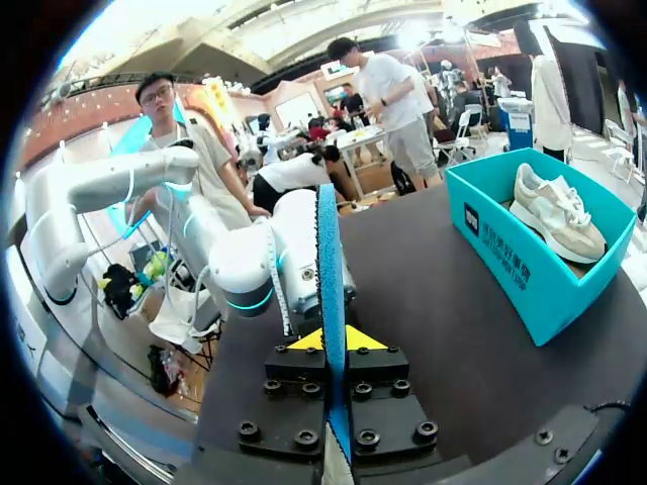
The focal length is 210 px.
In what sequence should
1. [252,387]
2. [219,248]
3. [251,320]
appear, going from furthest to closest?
[251,320] > [252,387] > [219,248]

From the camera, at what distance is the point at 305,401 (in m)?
0.060

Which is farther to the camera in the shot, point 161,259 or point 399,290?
point 161,259

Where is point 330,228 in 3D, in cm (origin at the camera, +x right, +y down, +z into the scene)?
(-0.3, -0.8, 8.4)

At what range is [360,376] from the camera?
0.073 metres

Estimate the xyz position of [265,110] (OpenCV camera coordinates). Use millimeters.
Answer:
(-2442, -4621, 5739)

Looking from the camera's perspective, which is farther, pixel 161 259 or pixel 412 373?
pixel 161 259

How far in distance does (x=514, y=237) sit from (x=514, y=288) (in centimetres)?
8.7

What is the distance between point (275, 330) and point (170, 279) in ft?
5.522

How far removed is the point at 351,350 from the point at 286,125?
7445 mm

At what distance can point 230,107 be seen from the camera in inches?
144.75

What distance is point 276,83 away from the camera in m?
5.398

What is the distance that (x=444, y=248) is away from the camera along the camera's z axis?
424 mm

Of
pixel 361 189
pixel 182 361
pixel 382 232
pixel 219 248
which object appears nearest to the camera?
pixel 219 248

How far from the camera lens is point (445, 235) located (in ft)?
1.481

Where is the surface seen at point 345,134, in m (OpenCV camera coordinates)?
(0.106, -1.749, 2.944)

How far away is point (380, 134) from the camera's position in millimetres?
2036

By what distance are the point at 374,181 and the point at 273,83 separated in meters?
5.991

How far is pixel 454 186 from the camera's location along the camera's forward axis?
1.253ft

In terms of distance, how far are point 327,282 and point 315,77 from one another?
776.5cm

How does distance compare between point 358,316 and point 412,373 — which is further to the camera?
point 358,316

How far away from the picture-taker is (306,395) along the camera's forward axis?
0.064 metres

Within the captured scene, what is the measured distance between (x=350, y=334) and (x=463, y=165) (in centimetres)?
46.1
